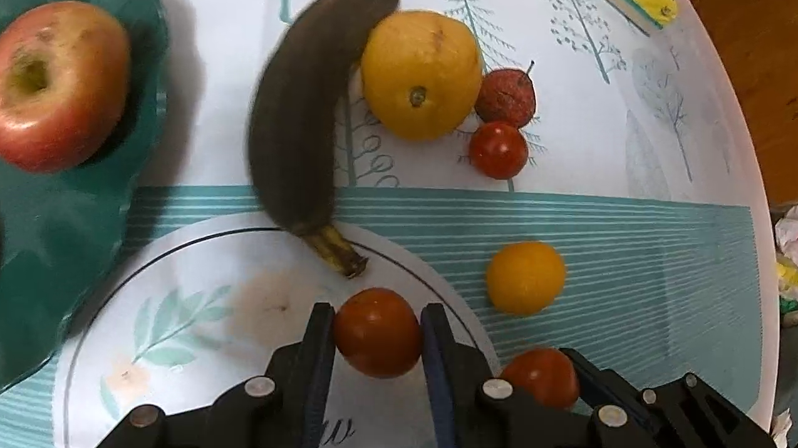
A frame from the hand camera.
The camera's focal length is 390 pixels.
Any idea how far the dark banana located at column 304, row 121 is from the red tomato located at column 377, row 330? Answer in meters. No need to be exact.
0.08
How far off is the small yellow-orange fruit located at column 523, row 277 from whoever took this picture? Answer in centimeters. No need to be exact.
15
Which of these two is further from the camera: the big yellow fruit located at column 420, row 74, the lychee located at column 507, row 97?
lychee
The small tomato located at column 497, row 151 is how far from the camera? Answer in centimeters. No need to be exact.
16
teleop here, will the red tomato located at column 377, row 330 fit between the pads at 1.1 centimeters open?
no
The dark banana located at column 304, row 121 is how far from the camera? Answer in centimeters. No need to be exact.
13
